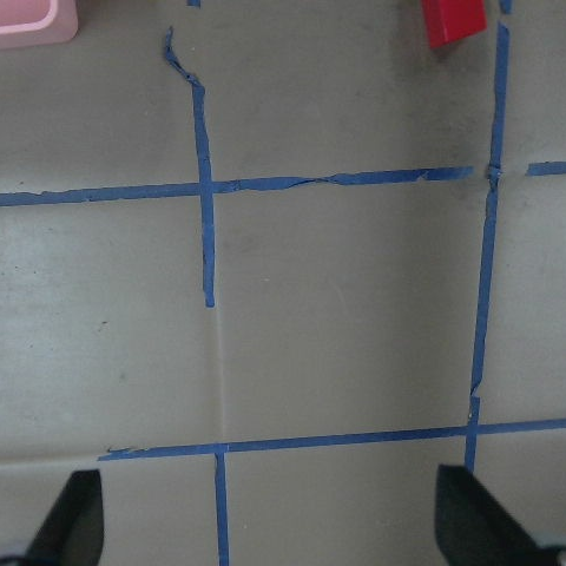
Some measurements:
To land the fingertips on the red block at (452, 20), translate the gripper 5.8 inches to the right, 8.7 inches up and 9.9 inches forward.
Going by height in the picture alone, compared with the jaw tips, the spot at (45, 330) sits higher.
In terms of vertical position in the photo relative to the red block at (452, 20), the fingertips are further down.
